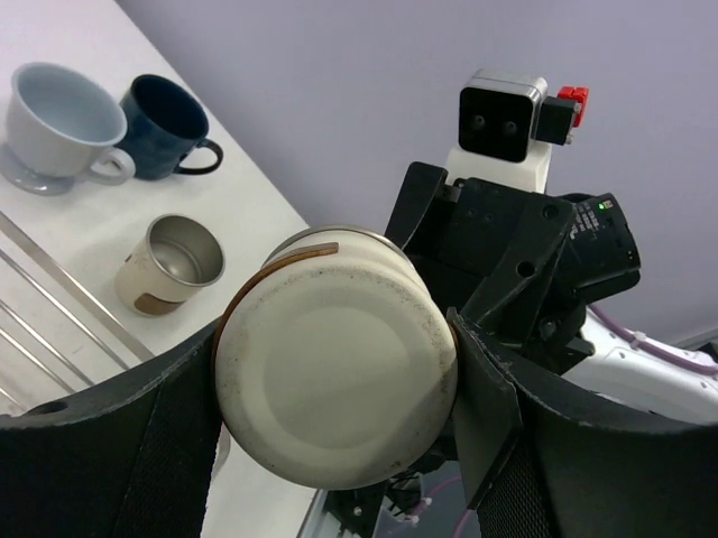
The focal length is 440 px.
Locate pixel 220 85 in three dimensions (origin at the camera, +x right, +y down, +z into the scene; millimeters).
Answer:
(-233, -299, 695)

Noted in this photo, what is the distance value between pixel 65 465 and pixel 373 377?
6.6 cm

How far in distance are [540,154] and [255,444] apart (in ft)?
0.695

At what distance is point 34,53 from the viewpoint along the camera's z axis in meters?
0.483

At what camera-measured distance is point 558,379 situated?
89mm

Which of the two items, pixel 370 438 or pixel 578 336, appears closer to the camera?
pixel 370 438

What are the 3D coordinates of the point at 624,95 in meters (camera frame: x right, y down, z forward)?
(0.335, -0.230, 0.562)

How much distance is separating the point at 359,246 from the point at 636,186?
632mm

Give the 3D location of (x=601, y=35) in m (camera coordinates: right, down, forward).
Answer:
(0.293, -0.295, 0.537)

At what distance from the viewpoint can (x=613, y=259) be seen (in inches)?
10.90

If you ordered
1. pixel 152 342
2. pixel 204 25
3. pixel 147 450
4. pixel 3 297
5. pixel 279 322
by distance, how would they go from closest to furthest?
pixel 147 450 < pixel 279 322 < pixel 3 297 < pixel 152 342 < pixel 204 25

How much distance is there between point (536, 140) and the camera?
9.50 inches

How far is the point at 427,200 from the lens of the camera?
0.234m

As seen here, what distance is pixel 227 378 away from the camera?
10.8 centimetres

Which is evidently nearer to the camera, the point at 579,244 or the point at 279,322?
the point at 279,322

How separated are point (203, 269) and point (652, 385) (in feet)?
1.414

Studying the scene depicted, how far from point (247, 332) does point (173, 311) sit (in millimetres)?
377

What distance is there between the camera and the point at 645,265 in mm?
664

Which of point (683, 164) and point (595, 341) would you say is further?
point (683, 164)

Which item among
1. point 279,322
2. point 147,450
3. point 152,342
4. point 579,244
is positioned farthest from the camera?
point 152,342

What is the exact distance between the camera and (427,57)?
23.61 inches

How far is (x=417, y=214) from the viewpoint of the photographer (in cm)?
23.3

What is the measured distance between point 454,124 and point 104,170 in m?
0.452
